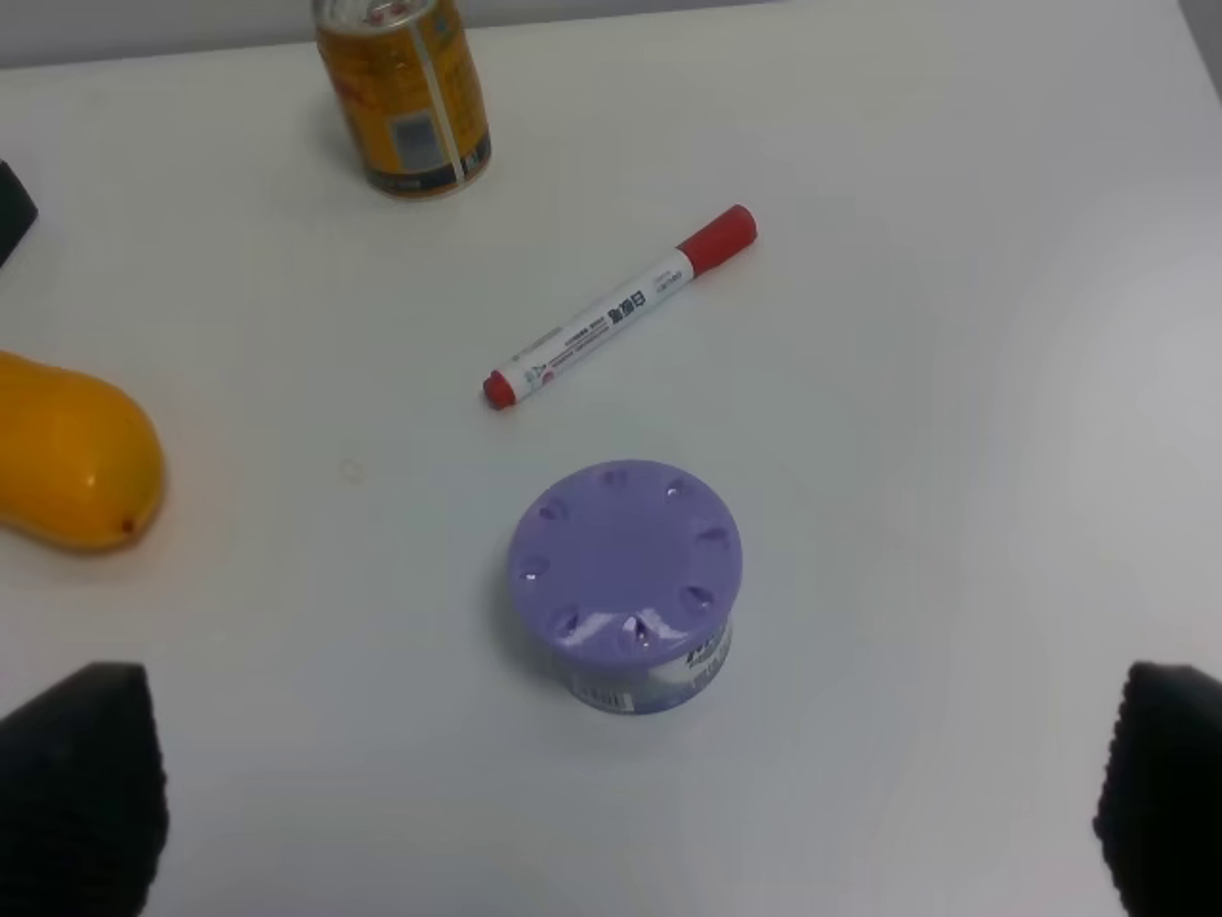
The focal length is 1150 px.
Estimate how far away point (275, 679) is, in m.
0.405
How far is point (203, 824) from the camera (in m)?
0.377
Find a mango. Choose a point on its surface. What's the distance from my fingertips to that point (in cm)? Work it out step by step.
Where the fingertips would meet: at (651, 761), depth ≈ 12.0 cm
Mango: at (83, 463), depth ≈ 41.8 cm
Forward = object depth - fingertip depth = 41.8 - 12.0 = 29.8 cm
Right of the fingertips ≈ -19.3 cm
Down from the fingertips ≈ -3.2 cm
Distance = √(forward² + right² + down²) = √(29.8² + (-19.3)² + (-3.2)²) = 35.6 cm
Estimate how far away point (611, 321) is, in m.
0.481
